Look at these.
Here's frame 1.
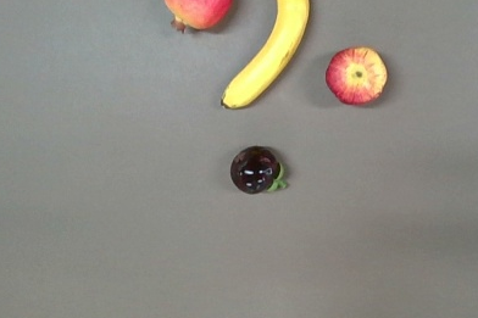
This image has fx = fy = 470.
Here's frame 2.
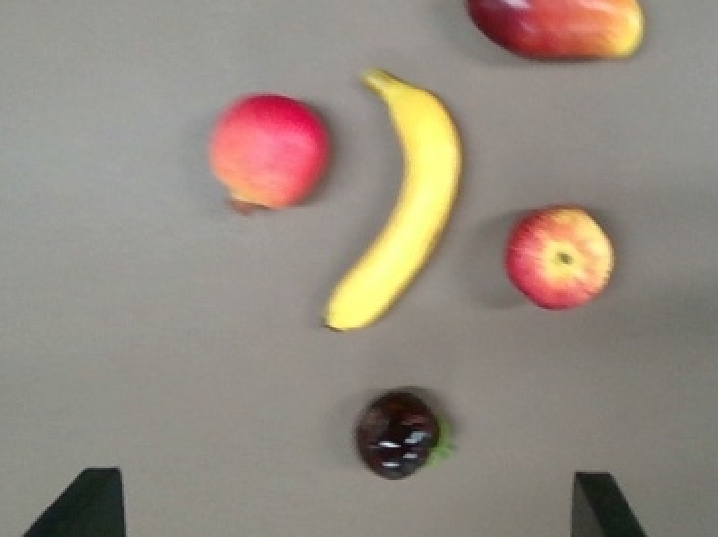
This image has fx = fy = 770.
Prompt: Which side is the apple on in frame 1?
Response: right

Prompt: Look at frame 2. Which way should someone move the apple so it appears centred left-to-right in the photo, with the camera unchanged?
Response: left

